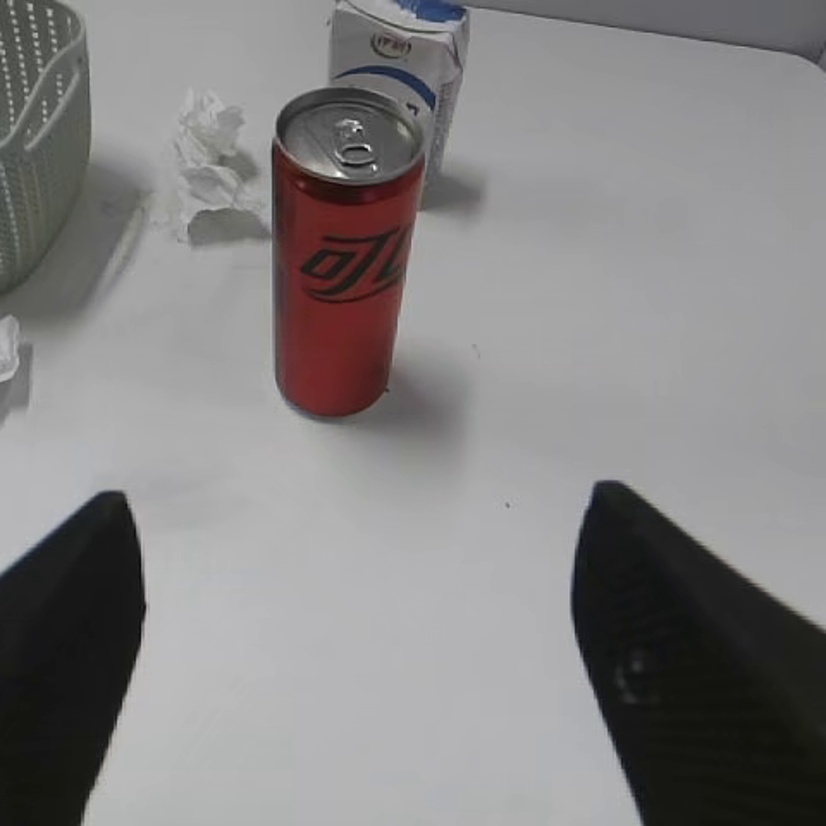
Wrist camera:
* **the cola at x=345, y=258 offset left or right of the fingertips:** left by 0.4 cm
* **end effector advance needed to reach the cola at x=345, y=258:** 20.0 cm
